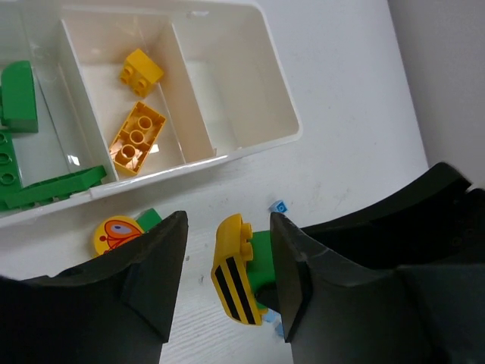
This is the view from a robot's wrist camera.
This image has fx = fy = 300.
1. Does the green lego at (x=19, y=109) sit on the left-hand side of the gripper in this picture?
yep
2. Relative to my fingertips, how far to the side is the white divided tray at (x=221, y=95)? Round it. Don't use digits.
left: two centimetres
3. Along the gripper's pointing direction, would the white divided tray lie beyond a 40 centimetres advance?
nope
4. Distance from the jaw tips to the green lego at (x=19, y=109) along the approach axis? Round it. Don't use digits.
ten centimetres
